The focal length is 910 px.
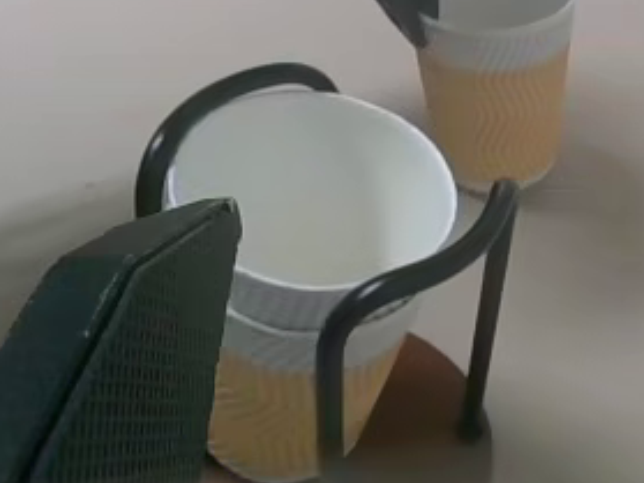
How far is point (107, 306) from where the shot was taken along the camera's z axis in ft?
0.25

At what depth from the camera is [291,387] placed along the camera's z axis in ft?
0.79

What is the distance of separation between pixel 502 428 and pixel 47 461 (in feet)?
0.87

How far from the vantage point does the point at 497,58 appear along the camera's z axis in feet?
1.13

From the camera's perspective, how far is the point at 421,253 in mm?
242

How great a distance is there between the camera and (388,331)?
235 mm

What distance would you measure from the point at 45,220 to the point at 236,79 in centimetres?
17.2

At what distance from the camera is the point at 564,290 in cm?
36.1

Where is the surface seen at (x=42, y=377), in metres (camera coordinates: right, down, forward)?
(-0.019, 0.009, 0.069)

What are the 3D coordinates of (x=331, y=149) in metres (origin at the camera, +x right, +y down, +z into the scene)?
(0.003, -0.026, 0.258)

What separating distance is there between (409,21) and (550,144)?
0.09m

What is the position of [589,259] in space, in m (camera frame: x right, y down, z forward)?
(0.112, 0.008, 0.373)

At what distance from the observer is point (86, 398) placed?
0.07 m

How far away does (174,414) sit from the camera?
85 millimetres

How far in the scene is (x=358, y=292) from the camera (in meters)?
0.20
